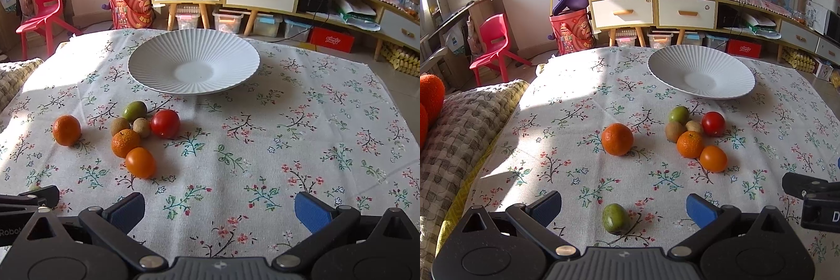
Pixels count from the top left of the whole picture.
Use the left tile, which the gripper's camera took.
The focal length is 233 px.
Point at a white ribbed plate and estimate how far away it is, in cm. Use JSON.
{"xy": [147, 65], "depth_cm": 35.3}
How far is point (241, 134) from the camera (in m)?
0.30
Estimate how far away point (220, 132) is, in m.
0.29
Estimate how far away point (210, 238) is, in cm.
20.3
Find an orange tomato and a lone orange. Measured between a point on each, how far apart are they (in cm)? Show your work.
Orange tomato: pixel (139, 162), depth ≈ 23.6 cm
Lone orange: pixel (66, 129), depth ≈ 25.2 cm
Gap in the image plane ≈ 11.8 cm
Depth gap = 25.2 - 23.6 = 1.6 cm
Distance = sqrt(gap in the image plane^2 + depth gap^2) = sqrt(11.8^2 + 1.6^2) = 11.9 cm
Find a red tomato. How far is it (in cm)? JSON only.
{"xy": [165, 123], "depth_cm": 27.2}
